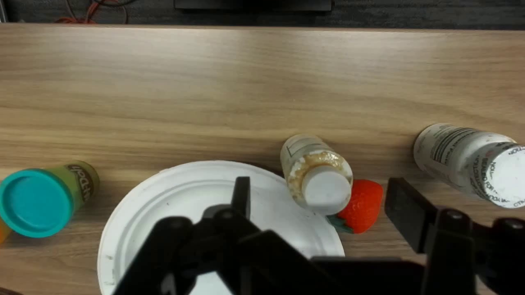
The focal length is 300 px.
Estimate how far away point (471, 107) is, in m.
0.26
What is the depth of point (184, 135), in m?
0.26
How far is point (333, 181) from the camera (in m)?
0.17
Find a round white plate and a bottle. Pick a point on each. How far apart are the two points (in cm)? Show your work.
Round white plate: at (190, 187), depth ≈ 25.6 cm
Bottle: at (316, 168), depth ≈ 17.4 cm
Difference across the image ≈ 9.5 cm
Depth difference = 25.6 − 17.4 = 8.2 cm
Distance = √(difference across the image² + depth difference²) = √(9.5² + 8.2²) = 12.5 cm
